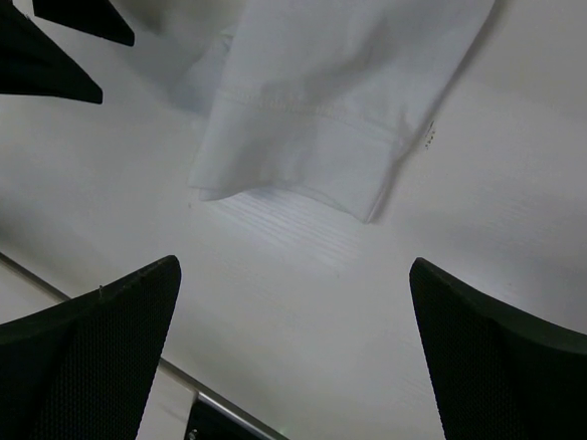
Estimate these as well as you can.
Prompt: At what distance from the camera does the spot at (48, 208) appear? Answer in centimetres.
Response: That's 48.2 cm.

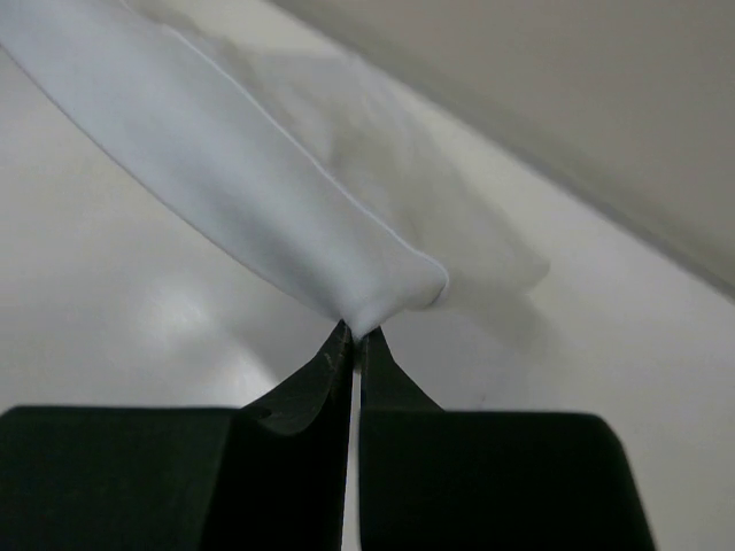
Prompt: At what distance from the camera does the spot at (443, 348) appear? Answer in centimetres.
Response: That's 45.9 cm.

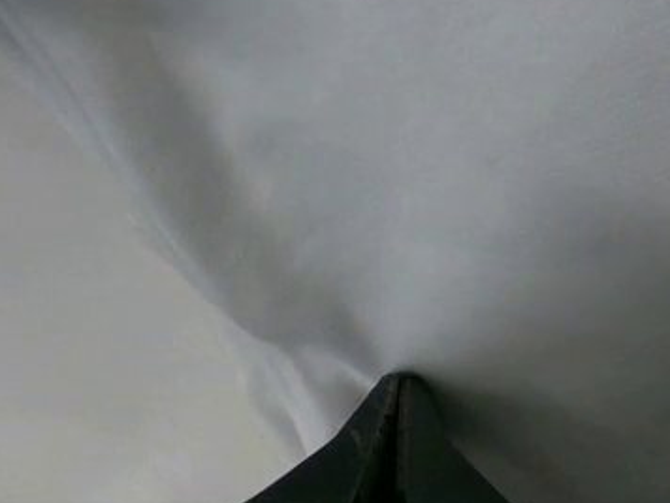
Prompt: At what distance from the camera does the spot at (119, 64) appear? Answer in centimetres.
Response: That's 16.2 cm.

